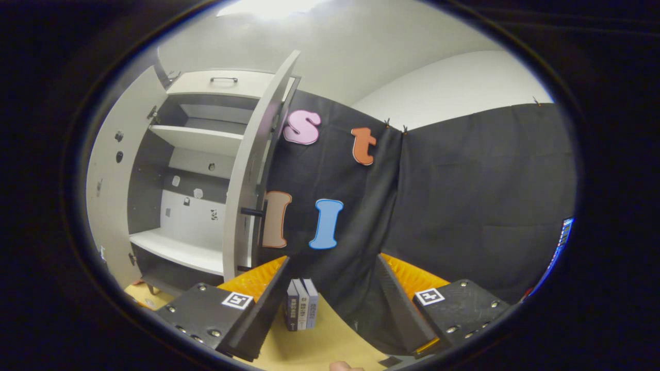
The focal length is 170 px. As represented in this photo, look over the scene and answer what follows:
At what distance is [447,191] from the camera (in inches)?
25.14

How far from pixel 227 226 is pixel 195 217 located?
0.585 m

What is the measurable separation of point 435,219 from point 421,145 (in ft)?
1.639

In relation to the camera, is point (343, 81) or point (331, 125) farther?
point (343, 81)

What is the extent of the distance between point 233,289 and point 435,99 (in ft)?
4.783

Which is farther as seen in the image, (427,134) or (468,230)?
(427,134)

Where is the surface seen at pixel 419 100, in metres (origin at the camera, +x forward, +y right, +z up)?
(1.031, 0.728, 0.831)

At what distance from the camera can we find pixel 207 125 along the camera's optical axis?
525 millimetres

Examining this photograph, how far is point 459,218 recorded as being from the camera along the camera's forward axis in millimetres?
552

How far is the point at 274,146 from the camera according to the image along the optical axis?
0.406 meters

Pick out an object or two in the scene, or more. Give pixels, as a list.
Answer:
- table [319, 345]

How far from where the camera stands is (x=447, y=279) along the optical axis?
479mm

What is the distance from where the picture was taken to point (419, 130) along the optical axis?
0.867 m

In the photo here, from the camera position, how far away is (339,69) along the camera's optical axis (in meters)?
1.307

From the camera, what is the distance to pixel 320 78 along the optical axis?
147.0 centimetres

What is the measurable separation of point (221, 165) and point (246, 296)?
683 mm

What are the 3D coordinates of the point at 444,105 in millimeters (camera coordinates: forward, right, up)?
(822, 809, 676)

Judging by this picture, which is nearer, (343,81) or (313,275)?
(313,275)
